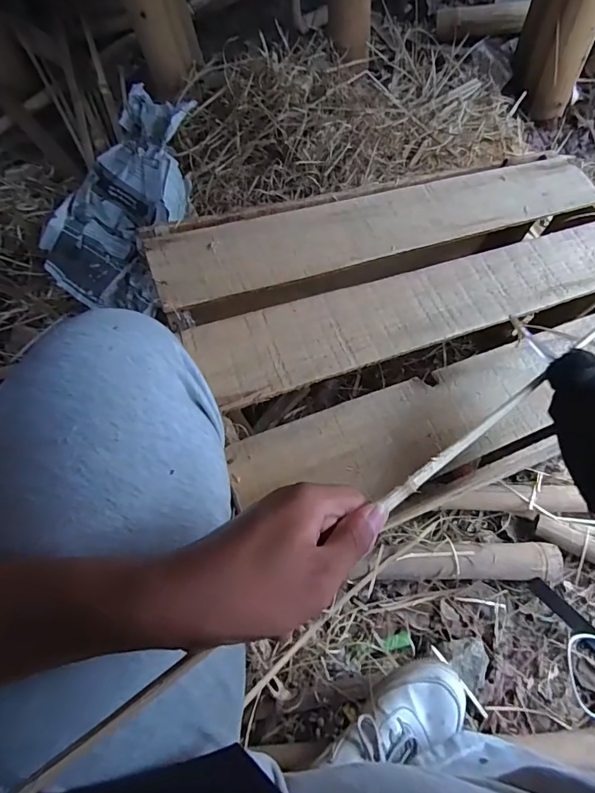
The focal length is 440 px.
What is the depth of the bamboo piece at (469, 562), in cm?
70.0
